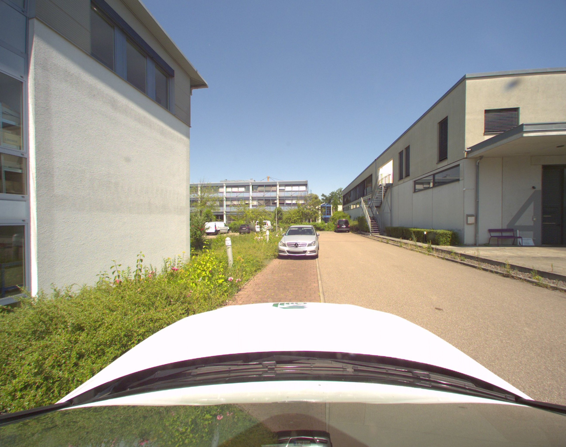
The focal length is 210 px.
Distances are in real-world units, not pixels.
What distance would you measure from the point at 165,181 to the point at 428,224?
54.4 feet

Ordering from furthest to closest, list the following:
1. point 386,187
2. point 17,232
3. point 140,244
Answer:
1. point 386,187
2. point 140,244
3. point 17,232

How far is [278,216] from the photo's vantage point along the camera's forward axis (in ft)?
102

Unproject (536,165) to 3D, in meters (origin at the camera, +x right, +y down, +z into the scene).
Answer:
(13.09, -2.96, 11.11)

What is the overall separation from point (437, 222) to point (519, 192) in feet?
13.2

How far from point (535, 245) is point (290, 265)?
1298 centimetres

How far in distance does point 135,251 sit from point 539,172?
19282 mm

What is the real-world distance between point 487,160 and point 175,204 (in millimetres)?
16099

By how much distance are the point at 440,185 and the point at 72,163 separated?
692 inches

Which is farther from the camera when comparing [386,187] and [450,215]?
[386,187]

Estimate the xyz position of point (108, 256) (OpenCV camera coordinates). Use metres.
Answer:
(-5.52, 1.05, 6.56)

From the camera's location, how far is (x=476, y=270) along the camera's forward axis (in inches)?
268

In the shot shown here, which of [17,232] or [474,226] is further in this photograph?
[474,226]

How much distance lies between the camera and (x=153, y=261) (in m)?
8.33

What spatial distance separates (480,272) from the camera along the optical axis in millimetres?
6483

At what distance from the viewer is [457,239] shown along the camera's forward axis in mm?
11611

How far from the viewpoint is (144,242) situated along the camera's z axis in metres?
7.88

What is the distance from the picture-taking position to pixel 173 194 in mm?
9426

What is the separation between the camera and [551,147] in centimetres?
982

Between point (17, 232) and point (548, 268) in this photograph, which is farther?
point (548, 268)

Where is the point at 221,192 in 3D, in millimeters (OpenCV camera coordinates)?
(-14702, -6624, 47672)

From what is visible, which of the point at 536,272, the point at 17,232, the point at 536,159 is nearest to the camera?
the point at 17,232

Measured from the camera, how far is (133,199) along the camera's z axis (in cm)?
744
